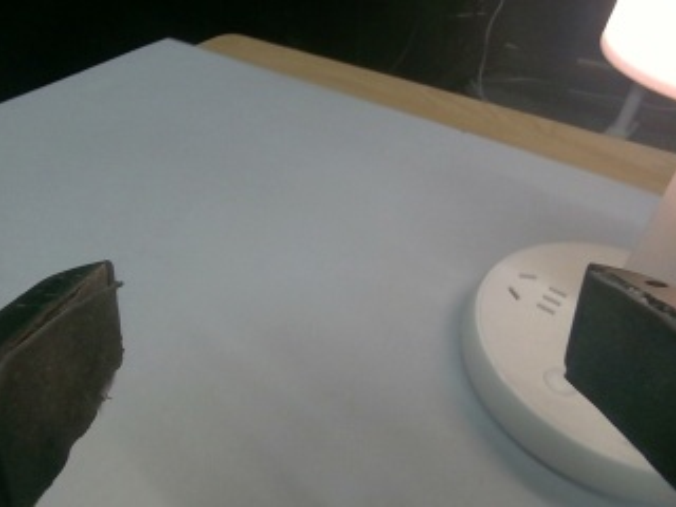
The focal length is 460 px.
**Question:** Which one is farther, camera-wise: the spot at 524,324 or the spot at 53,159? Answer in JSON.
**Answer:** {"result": "spot at 53,159"}

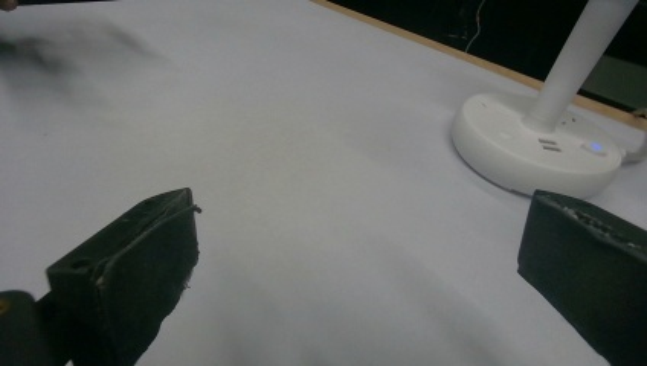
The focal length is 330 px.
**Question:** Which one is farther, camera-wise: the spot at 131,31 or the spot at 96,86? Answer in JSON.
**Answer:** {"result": "spot at 131,31"}

